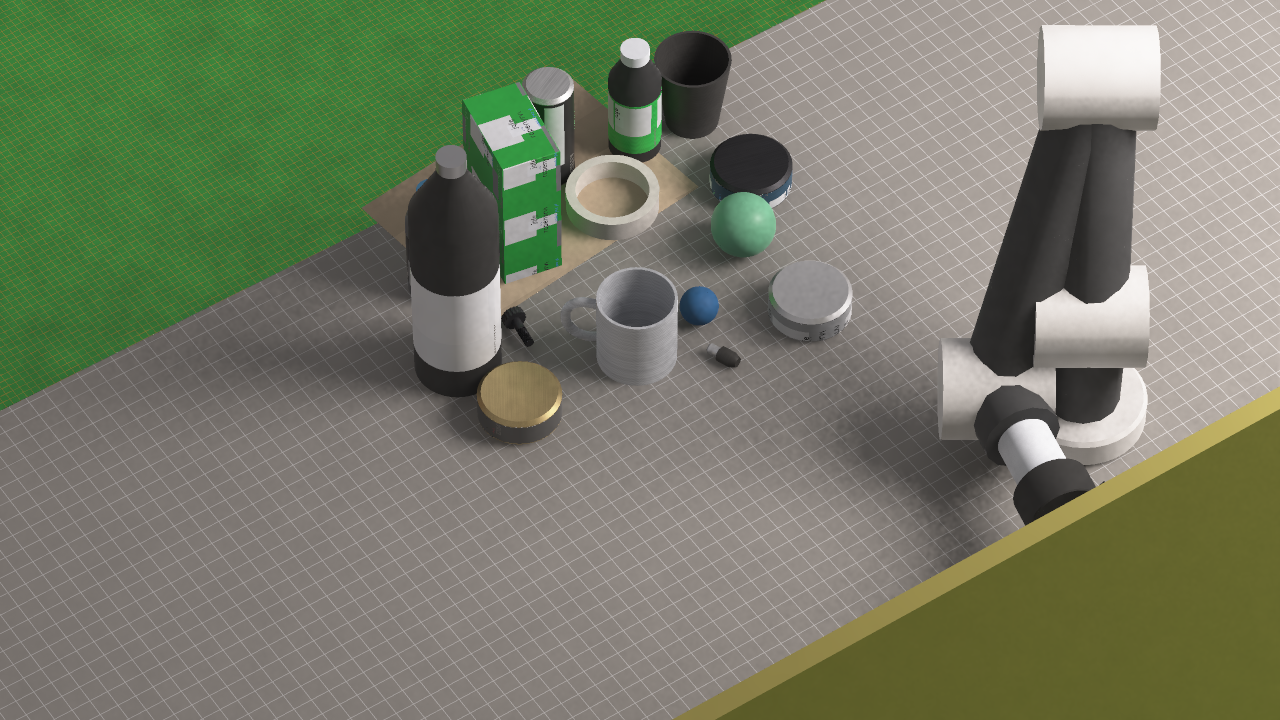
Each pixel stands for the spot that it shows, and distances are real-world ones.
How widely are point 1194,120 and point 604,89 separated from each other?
1217mm

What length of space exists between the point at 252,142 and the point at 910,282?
136.7cm

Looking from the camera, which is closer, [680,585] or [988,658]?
[988,658]

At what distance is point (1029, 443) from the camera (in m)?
5.293

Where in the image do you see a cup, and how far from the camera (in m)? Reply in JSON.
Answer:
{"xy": [693, 81], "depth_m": 5.717}

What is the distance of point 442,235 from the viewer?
5297 mm

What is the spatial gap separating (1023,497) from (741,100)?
679mm

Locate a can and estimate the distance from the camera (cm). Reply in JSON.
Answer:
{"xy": [751, 168], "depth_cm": 562.8}

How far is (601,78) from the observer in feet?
22.229

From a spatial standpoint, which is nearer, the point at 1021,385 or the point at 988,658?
the point at 988,658

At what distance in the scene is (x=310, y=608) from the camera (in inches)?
208.97

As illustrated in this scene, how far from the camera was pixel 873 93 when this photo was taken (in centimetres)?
574.4

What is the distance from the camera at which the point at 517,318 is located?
18.118 ft

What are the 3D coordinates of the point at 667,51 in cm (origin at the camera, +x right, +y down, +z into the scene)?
(2.8, -31.9, 567.5)

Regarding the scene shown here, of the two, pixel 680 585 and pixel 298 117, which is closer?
pixel 680 585

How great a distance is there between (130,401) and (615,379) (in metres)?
0.485

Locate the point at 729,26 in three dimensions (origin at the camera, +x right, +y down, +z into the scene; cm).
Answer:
(11.2, -41.6, 683.2)

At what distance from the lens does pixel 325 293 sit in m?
5.565

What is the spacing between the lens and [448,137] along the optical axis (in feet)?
22.019
